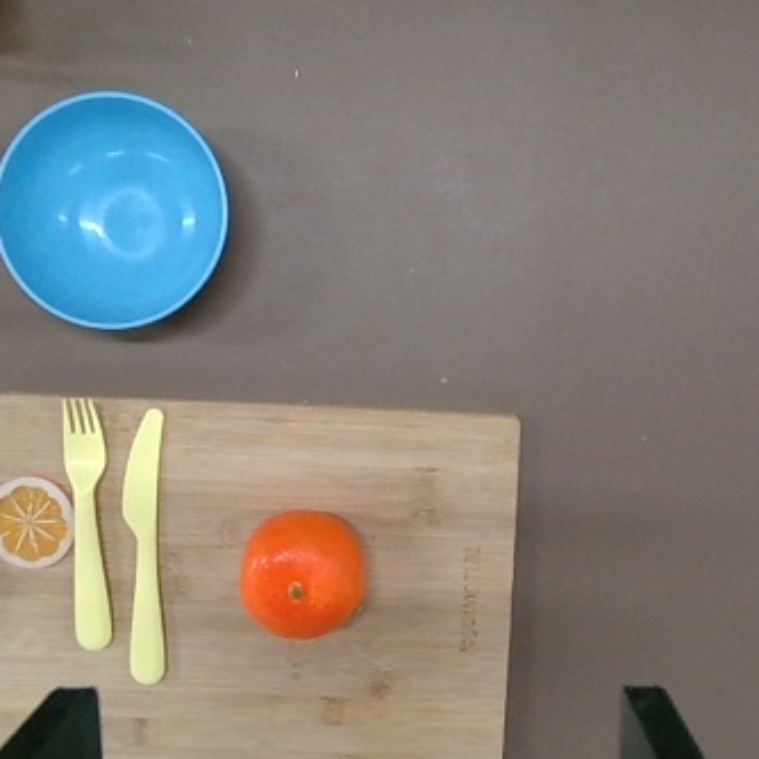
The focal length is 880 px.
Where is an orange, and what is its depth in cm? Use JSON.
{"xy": [303, 571], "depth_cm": 49.8}
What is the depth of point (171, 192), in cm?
54.1
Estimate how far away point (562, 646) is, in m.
0.574
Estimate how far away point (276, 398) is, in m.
0.563
